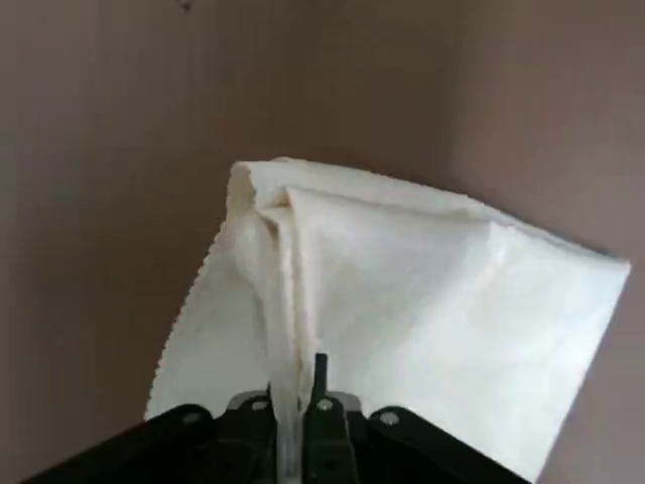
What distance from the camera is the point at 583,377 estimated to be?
29.3cm

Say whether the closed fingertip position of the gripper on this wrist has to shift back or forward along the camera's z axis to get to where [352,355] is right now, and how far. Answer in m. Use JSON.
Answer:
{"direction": "forward", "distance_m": 0.039}

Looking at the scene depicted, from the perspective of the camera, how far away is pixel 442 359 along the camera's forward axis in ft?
0.757

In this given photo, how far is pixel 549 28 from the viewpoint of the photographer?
249 mm

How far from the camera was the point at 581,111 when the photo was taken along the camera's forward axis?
274 mm

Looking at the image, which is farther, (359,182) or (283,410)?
(359,182)

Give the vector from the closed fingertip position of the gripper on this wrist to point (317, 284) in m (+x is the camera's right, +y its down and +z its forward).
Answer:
(0.006, -0.034, 0.014)

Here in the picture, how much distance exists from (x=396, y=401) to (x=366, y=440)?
127mm

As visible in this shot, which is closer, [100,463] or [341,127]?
[100,463]

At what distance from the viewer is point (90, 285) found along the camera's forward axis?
196mm

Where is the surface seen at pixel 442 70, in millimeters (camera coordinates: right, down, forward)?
(71, -106, 232)

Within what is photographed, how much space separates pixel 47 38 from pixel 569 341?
351 millimetres

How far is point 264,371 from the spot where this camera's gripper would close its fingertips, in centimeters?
1.7

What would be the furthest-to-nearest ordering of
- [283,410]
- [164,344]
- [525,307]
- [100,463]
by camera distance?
1. [525,307]
2. [164,344]
3. [283,410]
4. [100,463]

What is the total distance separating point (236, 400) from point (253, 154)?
13.3cm

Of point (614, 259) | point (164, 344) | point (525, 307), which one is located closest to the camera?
point (164, 344)

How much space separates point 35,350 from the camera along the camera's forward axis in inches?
7.67

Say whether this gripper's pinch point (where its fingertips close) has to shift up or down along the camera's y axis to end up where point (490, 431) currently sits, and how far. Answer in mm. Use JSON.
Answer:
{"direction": "down", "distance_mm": 74}

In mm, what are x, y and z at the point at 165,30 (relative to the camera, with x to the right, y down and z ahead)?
(-74, -101, 181)

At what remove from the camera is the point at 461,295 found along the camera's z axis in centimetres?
22.4

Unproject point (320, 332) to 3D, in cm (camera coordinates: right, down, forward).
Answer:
(-0.2, 3.9, 18.1)

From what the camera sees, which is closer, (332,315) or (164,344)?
(332,315)

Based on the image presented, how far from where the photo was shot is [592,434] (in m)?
0.353

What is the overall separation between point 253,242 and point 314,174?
0.062m

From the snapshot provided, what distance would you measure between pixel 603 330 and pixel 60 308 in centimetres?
35.6

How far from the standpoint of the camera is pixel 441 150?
0.244 m

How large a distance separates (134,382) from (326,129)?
0.176 metres
